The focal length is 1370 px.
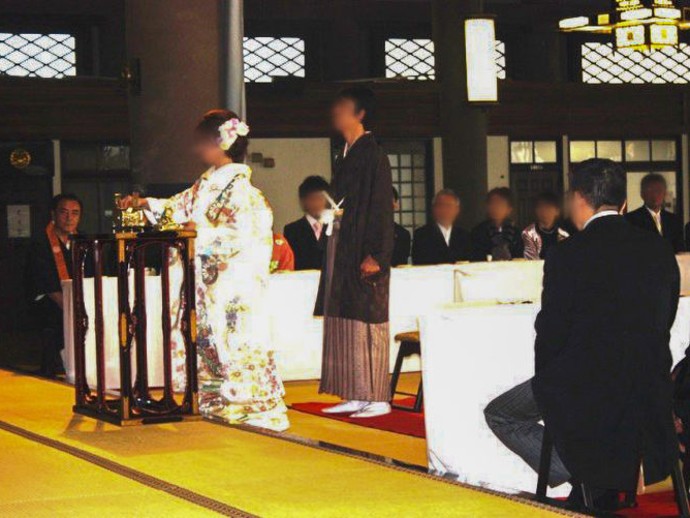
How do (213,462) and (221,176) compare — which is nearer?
(213,462)

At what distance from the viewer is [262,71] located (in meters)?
14.5

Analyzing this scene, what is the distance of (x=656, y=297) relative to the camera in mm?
3557

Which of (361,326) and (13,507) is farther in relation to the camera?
(361,326)

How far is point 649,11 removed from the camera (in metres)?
8.33

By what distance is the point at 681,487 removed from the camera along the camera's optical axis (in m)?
3.64

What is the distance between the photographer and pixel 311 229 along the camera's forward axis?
327 inches

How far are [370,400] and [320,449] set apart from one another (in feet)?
4.67

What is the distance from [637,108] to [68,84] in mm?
6386

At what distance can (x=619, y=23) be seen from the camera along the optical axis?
8488 mm

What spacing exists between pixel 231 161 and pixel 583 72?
36.6 feet

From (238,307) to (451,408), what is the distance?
144cm

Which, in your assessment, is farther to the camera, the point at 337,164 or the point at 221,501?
the point at 337,164

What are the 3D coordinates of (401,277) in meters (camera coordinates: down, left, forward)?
(0.10, -0.32, 7.70)

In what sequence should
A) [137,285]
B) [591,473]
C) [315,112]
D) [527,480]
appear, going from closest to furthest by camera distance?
[591,473] → [527,480] → [137,285] → [315,112]

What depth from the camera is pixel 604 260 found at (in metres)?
3.54

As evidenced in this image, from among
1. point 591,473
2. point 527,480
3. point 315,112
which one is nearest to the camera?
point 591,473

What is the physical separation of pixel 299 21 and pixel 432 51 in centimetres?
172

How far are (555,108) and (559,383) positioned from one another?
11738 millimetres

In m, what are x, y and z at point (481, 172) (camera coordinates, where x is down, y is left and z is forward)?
(-0.86, -1.35, 13.47)

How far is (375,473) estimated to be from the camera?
4.11 m

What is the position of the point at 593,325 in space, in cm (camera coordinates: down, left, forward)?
(17, -64, 353)

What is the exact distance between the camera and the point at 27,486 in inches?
157
